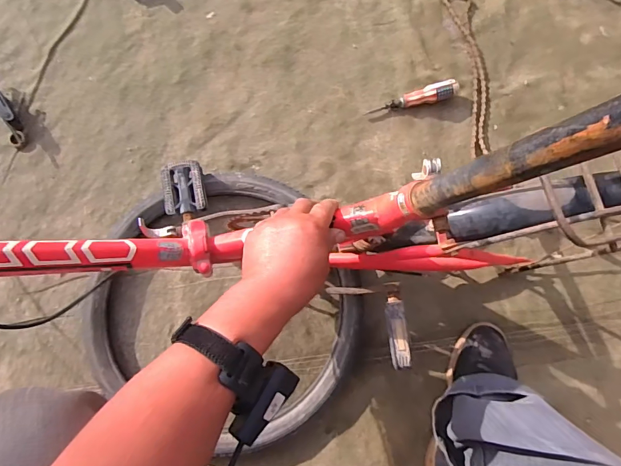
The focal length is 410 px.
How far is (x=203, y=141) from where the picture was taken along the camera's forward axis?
77.5 centimetres

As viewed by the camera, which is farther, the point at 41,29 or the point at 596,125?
the point at 41,29

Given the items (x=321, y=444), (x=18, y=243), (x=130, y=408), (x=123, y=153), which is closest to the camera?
(x=130, y=408)

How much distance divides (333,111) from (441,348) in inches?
19.02

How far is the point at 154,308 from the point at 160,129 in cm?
33.5

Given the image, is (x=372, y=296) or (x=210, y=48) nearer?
(x=372, y=296)

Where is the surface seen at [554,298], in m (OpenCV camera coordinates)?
(0.436, 0.118, 0.740)

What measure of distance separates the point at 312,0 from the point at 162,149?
432 millimetres

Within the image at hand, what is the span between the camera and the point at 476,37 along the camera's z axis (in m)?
0.83

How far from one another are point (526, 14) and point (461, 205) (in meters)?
0.57

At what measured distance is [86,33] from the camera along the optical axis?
0.79 m

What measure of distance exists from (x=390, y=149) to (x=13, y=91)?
0.71 metres

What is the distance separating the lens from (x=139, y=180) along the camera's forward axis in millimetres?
753

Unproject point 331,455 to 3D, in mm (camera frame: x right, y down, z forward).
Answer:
(34, 371, 682)

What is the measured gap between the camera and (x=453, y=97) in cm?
81.1

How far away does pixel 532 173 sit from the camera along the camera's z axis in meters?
0.27

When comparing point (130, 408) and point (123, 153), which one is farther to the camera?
point (123, 153)

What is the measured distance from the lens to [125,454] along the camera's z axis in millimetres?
250

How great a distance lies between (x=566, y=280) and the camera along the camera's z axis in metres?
0.74

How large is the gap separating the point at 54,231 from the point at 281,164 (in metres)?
0.42

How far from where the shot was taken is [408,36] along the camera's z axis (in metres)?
0.83

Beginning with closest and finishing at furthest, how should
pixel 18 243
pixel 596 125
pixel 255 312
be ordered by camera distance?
pixel 596 125, pixel 255 312, pixel 18 243

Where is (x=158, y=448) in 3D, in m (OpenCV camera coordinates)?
(-0.098, 0.139, 0.262)
